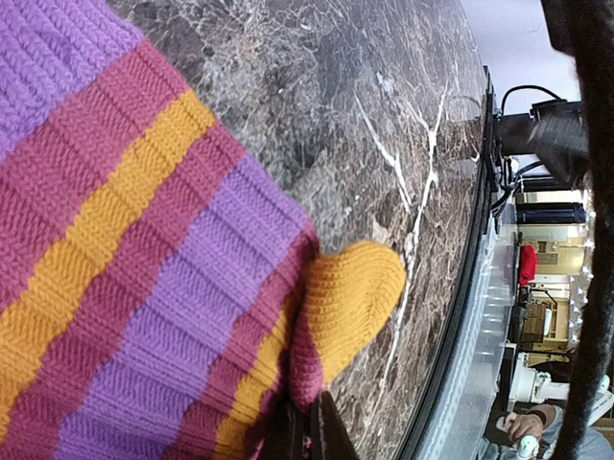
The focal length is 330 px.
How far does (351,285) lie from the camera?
0.270ft

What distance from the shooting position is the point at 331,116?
0.389 feet

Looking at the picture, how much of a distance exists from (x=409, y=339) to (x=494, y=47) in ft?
2.04

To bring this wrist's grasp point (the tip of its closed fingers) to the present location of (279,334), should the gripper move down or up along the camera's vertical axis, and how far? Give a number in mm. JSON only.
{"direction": "up", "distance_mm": 26}

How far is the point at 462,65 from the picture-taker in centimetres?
32.1

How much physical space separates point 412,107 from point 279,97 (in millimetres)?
117

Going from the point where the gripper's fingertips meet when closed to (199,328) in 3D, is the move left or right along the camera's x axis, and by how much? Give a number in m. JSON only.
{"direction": "left", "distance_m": 0.022}

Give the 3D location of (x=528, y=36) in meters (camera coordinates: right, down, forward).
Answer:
(0.435, -0.369, 0.443)

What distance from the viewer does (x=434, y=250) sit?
20.4 cm

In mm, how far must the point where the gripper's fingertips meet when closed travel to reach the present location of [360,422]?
65

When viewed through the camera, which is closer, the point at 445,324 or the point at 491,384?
the point at 445,324

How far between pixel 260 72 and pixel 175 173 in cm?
5.0

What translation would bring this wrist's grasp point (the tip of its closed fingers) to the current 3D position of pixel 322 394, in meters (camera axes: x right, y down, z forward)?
(0.004, -0.007, -0.008)

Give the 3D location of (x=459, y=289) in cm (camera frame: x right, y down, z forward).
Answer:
(13.8, 5.1, 26.0)

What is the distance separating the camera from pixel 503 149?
406mm

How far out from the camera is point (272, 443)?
0.06 metres

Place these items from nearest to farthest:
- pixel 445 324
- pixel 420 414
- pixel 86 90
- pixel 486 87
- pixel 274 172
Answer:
1. pixel 86 90
2. pixel 274 172
3. pixel 420 414
4. pixel 445 324
5. pixel 486 87

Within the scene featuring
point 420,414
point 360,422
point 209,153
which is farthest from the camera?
point 420,414

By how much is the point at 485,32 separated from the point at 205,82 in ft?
2.16

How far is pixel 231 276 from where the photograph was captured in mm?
69

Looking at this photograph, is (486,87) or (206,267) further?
(486,87)

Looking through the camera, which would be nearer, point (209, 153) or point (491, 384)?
point (209, 153)

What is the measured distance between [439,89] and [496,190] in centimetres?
22.4

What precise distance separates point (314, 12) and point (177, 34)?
6.7 cm

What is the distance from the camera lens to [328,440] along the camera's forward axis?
0.06 m

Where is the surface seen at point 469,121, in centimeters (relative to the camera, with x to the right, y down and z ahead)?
(18.7, -12.1, 31.5)

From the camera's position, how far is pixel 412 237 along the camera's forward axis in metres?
0.17
